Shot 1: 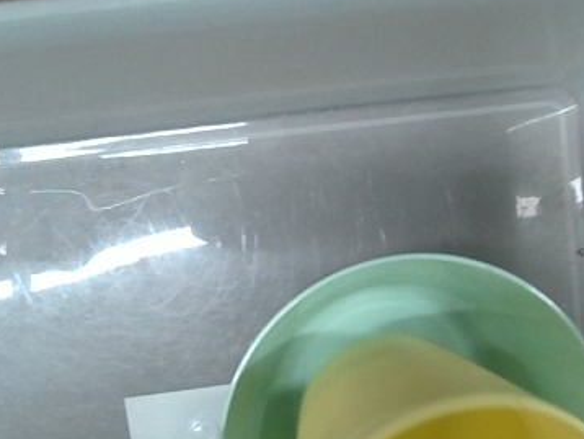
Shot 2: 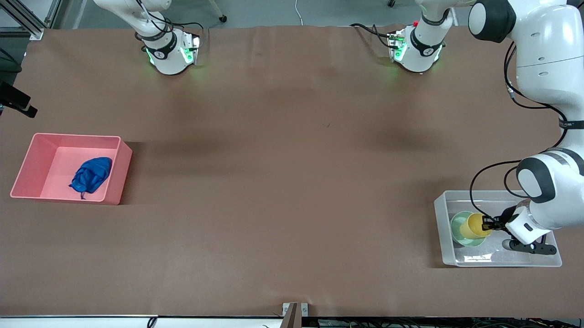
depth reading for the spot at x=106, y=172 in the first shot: 23.0 centimetres
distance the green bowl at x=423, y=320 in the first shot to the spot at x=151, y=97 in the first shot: 11.4 centimetres
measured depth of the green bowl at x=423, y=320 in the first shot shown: 21.5 centimetres
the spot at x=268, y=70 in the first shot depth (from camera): 18.5 centimetres
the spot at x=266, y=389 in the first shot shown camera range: 20.9 centimetres
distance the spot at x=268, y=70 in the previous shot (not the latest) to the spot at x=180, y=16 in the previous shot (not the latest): 4.8 centimetres
